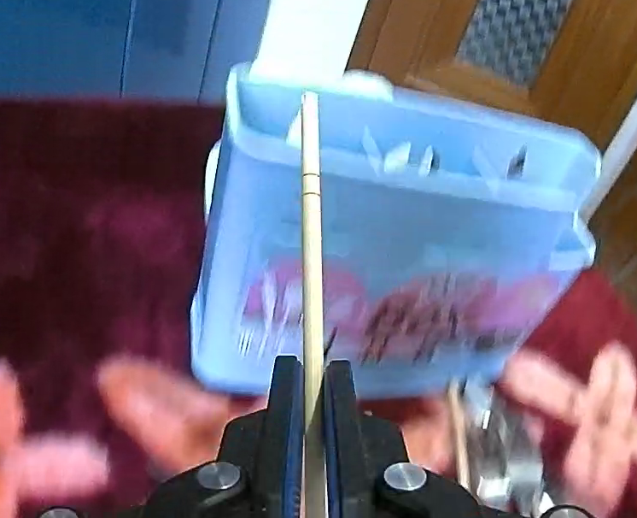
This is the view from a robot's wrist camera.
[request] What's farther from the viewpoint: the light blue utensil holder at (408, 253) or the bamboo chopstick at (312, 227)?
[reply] the light blue utensil holder
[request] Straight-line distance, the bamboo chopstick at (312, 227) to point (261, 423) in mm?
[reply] 58 millimeters
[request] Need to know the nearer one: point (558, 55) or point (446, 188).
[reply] point (446, 188)
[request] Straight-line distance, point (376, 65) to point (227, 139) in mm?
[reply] 1513 millimeters
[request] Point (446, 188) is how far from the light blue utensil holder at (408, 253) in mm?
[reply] 34 millimeters
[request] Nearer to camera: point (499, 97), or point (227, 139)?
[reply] point (227, 139)
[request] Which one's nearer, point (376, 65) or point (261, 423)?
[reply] point (261, 423)
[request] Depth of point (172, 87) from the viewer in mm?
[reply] 1159 millimeters
